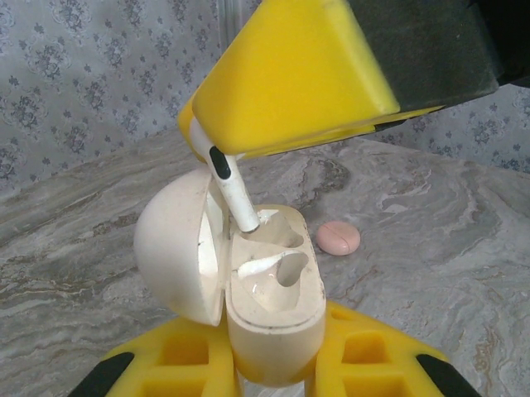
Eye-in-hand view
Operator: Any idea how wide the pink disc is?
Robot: 49 mm
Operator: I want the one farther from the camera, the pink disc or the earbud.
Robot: the pink disc
